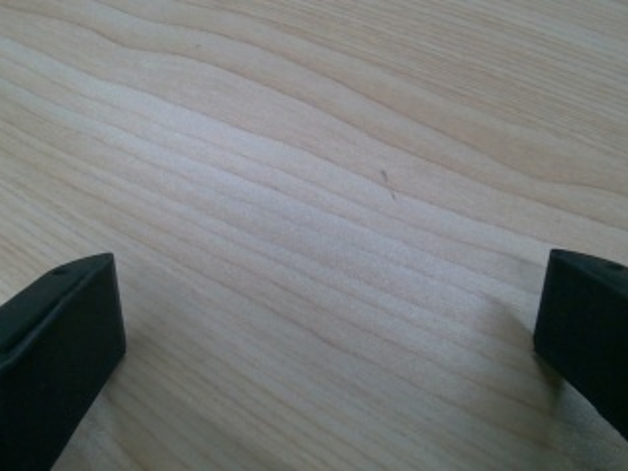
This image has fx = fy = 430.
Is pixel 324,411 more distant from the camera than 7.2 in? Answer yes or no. no
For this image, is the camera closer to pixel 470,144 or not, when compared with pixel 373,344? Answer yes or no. no
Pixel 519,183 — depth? approximately 4.6 in
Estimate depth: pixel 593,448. approximately 3.5 in
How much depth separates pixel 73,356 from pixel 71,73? approximately 2.6 in
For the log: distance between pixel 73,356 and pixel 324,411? approximately 2.0 in
